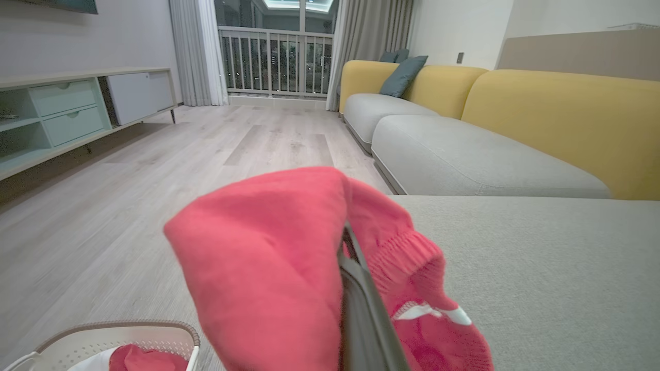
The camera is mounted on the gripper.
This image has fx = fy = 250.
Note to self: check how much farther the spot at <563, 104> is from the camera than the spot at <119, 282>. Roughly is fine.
I'd say 30cm.

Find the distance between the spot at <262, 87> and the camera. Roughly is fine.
Roughly 416cm.

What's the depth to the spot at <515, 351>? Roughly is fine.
The depth is 26cm.

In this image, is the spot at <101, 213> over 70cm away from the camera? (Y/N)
Y

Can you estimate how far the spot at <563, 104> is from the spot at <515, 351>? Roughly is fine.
I get 128cm.

